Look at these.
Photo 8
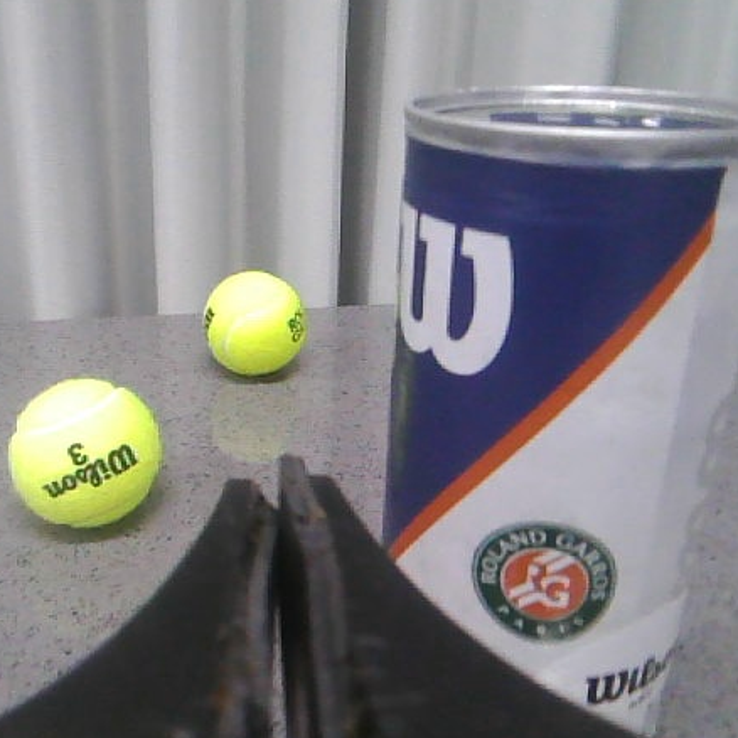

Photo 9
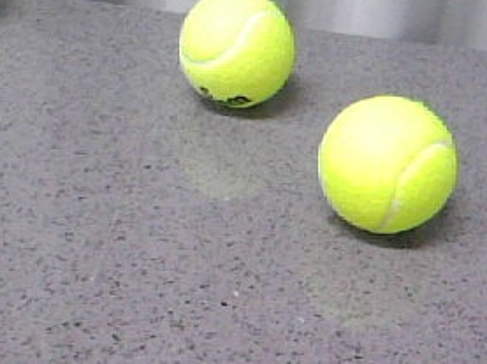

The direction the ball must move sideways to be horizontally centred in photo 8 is right.
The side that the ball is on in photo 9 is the right.
